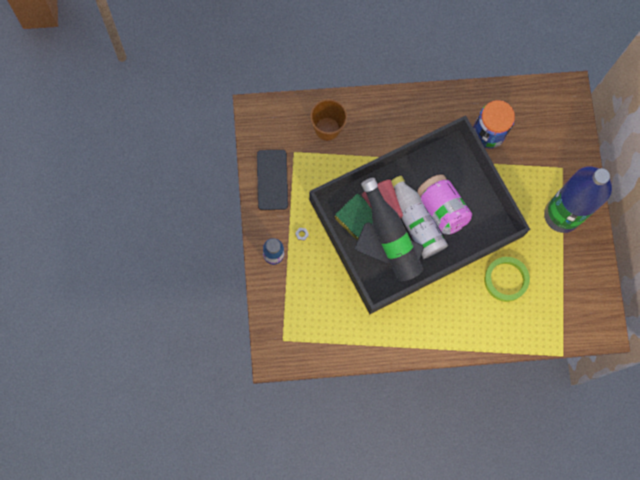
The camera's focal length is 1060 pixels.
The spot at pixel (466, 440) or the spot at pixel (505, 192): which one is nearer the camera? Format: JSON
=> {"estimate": "spot at pixel (505, 192)"}
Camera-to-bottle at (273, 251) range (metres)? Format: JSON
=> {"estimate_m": 2.30}
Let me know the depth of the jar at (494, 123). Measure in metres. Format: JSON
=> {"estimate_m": 2.36}
